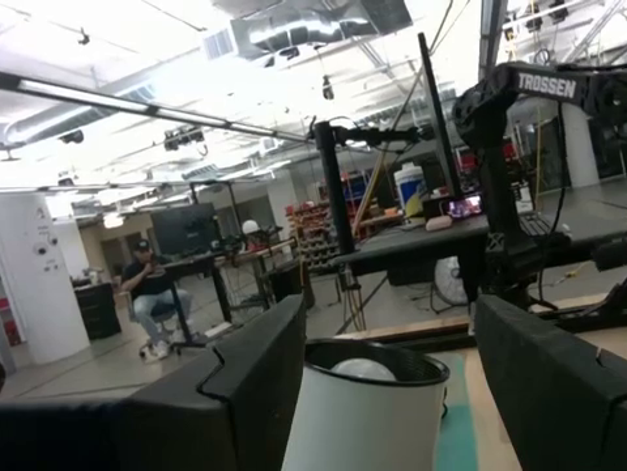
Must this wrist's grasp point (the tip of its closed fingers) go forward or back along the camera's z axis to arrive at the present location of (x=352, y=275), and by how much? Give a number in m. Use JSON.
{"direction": "forward", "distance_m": 1.273}

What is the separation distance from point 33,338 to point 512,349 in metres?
5.241

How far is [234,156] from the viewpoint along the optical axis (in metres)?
5.170

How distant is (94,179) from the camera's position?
506.4 cm

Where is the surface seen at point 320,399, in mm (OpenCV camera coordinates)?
(5, 97, 251)

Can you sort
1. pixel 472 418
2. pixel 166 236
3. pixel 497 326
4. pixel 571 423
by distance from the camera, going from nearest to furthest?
pixel 571 423
pixel 497 326
pixel 472 418
pixel 166 236

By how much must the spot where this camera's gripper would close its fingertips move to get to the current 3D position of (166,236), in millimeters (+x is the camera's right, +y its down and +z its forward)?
(-1507, -13, 4370)

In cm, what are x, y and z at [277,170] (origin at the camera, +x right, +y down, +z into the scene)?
(-41.3, -77.0, 511.3)

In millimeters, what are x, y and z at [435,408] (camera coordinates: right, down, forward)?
(78, 110, 261)

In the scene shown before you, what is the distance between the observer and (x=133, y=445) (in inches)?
1.49

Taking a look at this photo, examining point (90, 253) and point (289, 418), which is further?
point (90, 253)

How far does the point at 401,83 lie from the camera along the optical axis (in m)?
4.893

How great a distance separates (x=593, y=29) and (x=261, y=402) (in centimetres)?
570.6

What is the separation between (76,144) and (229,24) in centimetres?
256.3

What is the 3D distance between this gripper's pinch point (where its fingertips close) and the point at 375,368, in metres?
0.213

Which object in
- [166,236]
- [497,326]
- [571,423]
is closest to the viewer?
[571,423]

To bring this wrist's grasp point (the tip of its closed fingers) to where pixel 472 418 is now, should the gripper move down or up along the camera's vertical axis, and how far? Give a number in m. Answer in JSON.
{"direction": "down", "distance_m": 0.212}

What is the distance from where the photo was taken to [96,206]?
5117mm

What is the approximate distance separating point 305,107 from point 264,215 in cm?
133.6

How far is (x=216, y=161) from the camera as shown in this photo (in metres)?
5.163

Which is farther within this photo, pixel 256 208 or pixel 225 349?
pixel 256 208

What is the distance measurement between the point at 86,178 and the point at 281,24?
2985mm

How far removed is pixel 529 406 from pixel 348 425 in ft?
0.604

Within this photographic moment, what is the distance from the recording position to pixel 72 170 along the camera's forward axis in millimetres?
4984

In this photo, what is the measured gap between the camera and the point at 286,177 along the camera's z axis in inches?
200.60

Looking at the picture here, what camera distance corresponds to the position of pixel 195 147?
16.816 ft
